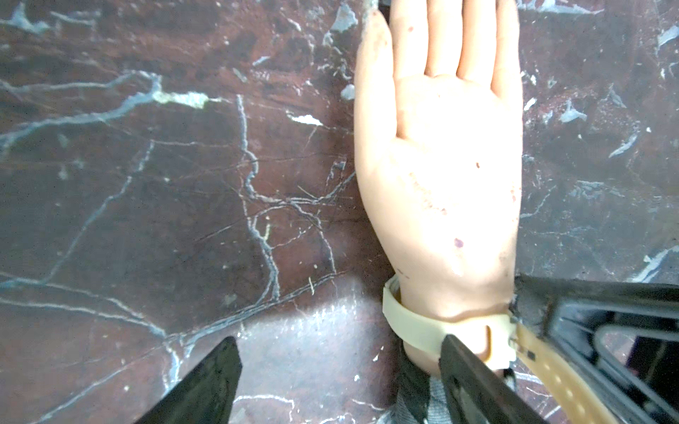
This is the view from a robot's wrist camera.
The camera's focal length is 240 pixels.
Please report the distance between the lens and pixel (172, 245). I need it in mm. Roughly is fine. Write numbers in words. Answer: one hundred seven millimetres
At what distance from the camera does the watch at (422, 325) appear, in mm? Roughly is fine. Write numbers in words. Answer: one hundred two millimetres
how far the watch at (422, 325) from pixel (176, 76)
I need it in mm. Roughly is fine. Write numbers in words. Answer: one hundred forty-four millimetres
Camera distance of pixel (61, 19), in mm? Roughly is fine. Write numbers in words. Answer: ninety millimetres
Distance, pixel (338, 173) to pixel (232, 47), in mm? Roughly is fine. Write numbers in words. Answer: seventy-one millimetres
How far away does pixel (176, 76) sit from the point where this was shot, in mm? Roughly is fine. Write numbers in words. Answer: one hundred one millimetres
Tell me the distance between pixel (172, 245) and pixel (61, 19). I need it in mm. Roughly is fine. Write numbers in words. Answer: eighty-nine millimetres
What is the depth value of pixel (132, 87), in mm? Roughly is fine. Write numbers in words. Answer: ninety-seven millimetres
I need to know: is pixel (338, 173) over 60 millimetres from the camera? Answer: yes
